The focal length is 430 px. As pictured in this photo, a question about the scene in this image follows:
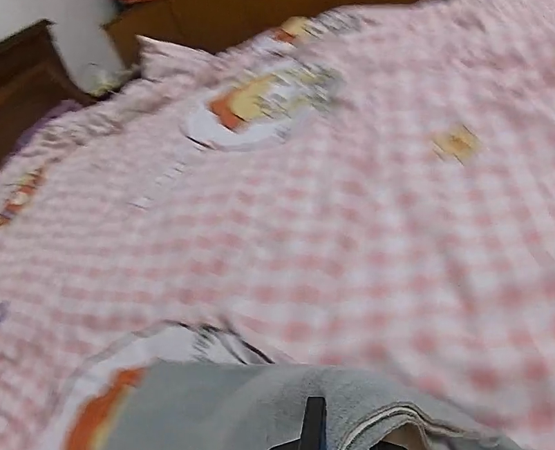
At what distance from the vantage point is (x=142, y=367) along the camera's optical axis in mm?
392

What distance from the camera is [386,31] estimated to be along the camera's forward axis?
82.4 cm

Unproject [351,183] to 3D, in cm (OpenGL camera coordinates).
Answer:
(7.8, 4.5, -44.9)

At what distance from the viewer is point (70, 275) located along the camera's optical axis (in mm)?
541

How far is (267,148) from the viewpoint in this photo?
59.4cm

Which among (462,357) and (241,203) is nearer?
(462,357)

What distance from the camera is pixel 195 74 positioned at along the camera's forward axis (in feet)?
3.354

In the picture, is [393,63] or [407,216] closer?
[407,216]

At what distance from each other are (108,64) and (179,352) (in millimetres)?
2195

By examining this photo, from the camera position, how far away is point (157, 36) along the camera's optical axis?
2107mm

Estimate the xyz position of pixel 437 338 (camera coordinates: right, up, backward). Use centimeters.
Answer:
(11.3, -8.0, -28.0)

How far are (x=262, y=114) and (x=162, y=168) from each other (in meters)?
0.177

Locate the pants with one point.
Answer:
(204, 430)

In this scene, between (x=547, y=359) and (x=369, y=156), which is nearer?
(x=547, y=359)

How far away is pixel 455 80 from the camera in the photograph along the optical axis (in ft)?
1.690

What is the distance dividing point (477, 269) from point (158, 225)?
1.267 ft

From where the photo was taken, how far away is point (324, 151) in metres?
0.508

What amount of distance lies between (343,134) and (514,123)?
0.206 m
